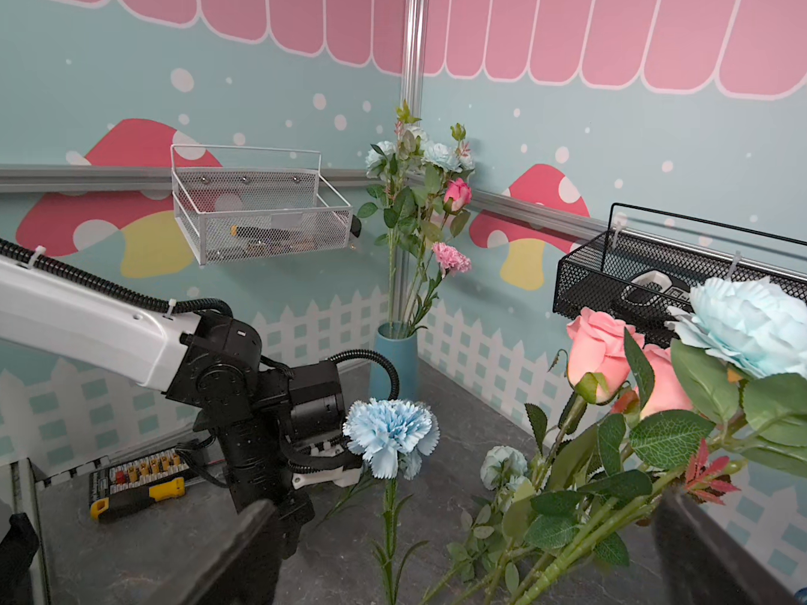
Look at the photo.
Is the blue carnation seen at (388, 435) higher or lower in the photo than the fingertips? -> The blue carnation seen at (388, 435) is higher in the photo.
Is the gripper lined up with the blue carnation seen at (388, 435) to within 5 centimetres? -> no
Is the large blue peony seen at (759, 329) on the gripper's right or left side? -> Should be right.
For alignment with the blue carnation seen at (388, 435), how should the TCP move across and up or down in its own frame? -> You'd move 5.3 centimetres left and 11.7 centimetres down.
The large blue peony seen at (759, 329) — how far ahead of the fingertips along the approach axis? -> 9.1 centimetres from the fingertips.
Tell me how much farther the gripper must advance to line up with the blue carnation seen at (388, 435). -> I'd say 15.3 centimetres.
